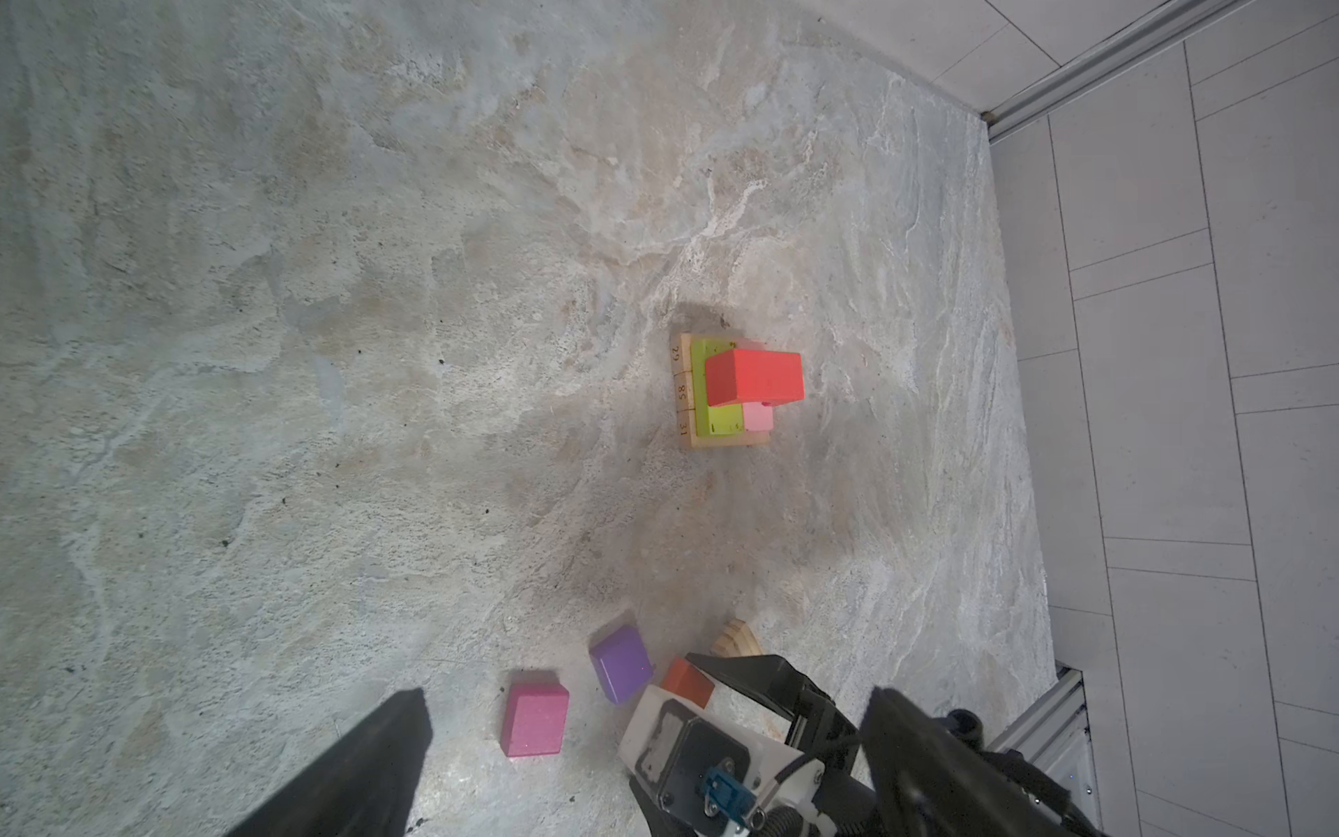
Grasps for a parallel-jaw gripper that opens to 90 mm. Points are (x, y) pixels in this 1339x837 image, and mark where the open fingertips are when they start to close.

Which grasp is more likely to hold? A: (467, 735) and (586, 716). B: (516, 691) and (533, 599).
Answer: A

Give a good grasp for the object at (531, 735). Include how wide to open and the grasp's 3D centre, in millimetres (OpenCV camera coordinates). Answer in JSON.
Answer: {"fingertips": [[483, 723], [575, 711]], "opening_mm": 52, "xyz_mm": [-63, 140, 260]}

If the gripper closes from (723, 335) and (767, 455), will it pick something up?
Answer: Yes

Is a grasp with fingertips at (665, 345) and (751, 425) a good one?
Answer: No

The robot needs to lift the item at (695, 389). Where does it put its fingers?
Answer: [[724, 329], [742, 465]]

